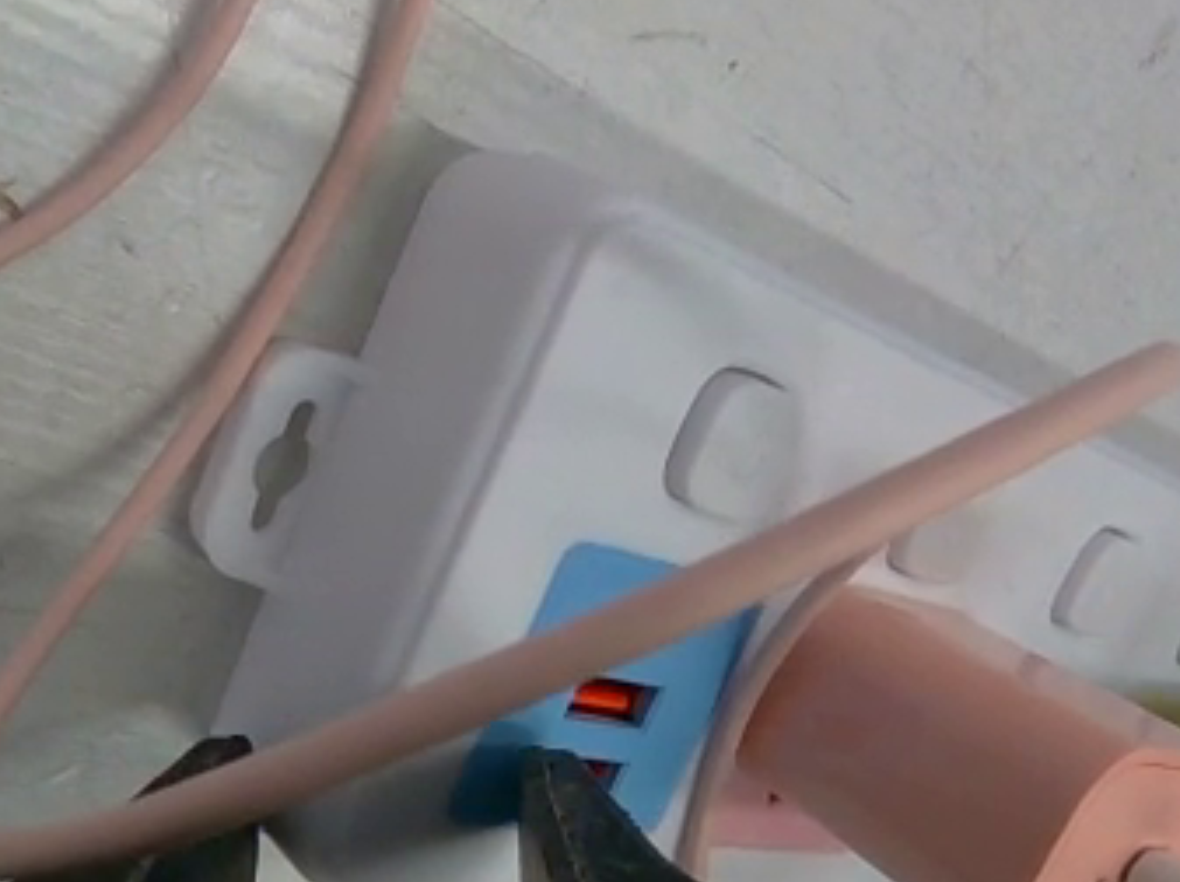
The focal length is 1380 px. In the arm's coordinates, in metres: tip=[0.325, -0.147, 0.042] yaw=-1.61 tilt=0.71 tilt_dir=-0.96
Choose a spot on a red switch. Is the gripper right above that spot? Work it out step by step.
Red switch: at (607, 708)
Where the gripper would land: (386, 776)
Error right in the image ≈ 0.026 m
Error up in the image ≈ 0.003 m
Image right, in the arm's axes = (cos(yaw), sin(yaw)) = (cos(-1.61), sin(-1.61)) = (-0.039, -0.999)
Image up, in the arm's axes = (-sin(yaw), cos(yaw)) = (0.999, -0.039)
Move = error right * image right + error up * image up = 0.026 * (-0.039, -0.999) + 0.003 * (0.999, -0.039) = (0.002, -0.026) m
New position = tip + move = (0.325, -0.147) + (0.002, -0.026) = (0.327, -0.173) m
Length of the move = sqrt(0.002^2 + (-0.026)^2) = 0.026 m
Lined up (within 0.02 m)? 0.026 >= 0.02, so no
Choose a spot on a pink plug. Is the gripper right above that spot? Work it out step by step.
Pink plug: at (992, 820)
Where the gripper would land: (386, 776)
Error right in the image ≈ 0.048 m
Error up in the image ≈ 0.000 m
Image right, in the arm's axes = (cos(yaw), sin(yaw)) = (cos(-1.61), sin(-1.61)) = (-0.039, -0.999)
Image up, in the arm's axes = (-sin(yaw), cos(yaw)) = (0.999, -0.039)
Move = error right * image right + error up * image up = 0.048 * (-0.039, -0.999) + 0.000 * (0.999, -0.039) = (-0.002, -0.048) m
New position = tip + move = (0.325, -0.147) + (-0.002, -0.048) = (0.323, -0.195) m
Length of the move = sqrt((-0.002)^2 + (-0.048)^2) = 0.048 m
Lined up (within 0.02 m)? 0.048 >= 0.02, so no
